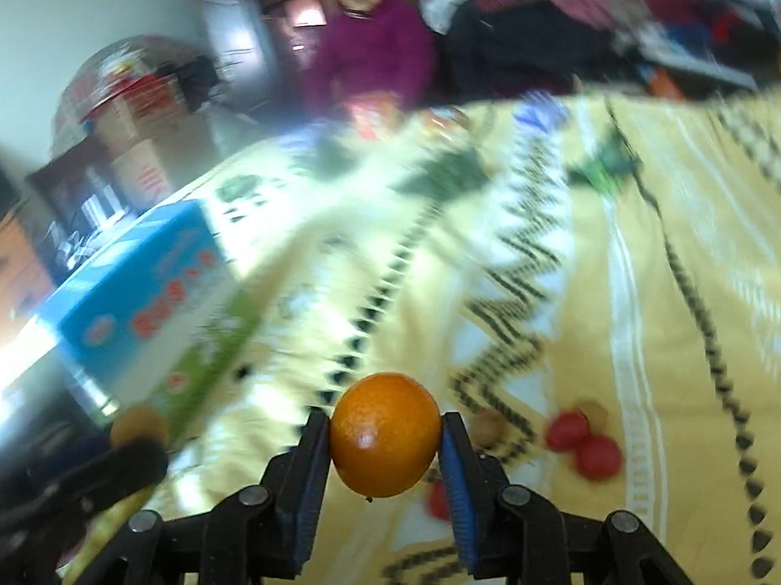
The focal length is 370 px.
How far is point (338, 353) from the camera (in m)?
0.31
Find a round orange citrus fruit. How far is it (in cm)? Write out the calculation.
Position in the image: (386, 425)
Edge pixels: (330, 435), (440, 435)
Size in pixels = 440 - 330 = 110 px
Physical size ≈ 3.2 cm
Distance from the camera = focal length × physical size / size in pixels = 370 × 3.2 / 110 = 10.8 cm
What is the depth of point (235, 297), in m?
0.34
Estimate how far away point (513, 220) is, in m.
0.41
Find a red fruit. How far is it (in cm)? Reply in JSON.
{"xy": [568, 431], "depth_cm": 19.7}
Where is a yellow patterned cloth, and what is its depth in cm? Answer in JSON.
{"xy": [689, 299], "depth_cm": 24.8}
